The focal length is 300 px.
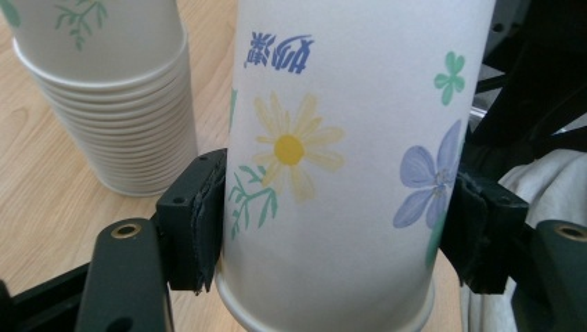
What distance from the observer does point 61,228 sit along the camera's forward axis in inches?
7.31

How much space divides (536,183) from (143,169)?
11.88 inches

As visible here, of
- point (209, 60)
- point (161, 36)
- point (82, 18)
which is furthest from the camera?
point (209, 60)

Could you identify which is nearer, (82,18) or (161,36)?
(82,18)

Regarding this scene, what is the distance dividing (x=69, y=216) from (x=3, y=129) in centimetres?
9.0

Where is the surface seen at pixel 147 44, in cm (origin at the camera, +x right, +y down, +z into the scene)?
(-6.2, -5.1, 12.6)

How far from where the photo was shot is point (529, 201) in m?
0.240

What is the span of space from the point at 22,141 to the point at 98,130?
0.115 m

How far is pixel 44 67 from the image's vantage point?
12.0cm

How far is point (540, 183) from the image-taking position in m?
0.249

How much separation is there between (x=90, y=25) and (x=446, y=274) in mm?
255

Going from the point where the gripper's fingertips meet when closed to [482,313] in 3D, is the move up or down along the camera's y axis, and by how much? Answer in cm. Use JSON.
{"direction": "down", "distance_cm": 8.9}

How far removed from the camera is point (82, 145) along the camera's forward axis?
16.6 centimetres

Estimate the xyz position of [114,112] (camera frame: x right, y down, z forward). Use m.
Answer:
(-0.084, -0.025, 0.140)

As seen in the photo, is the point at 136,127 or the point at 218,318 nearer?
the point at 136,127

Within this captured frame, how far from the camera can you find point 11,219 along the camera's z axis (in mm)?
183

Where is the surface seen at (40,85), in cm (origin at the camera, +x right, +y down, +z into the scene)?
(-11.1, -3.6, 13.1)

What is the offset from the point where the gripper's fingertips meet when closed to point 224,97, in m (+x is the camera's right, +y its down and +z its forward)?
(-0.071, -0.070, 0.158)

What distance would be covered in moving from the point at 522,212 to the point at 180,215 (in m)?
0.069

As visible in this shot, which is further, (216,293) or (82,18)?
(216,293)

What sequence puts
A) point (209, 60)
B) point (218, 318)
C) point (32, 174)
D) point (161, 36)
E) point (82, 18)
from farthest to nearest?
point (209, 60), point (32, 174), point (218, 318), point (161, 36), point (82, 18)

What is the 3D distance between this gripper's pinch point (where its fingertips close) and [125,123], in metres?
0.102

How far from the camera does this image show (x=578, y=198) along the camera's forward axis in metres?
0.234

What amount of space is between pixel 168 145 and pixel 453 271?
0.717ft

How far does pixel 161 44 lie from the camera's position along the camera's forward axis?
0.133 m

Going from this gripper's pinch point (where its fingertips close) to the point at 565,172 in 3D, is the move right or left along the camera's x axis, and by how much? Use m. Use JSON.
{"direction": "right", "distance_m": 0.218}

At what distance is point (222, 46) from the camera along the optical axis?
308 mm
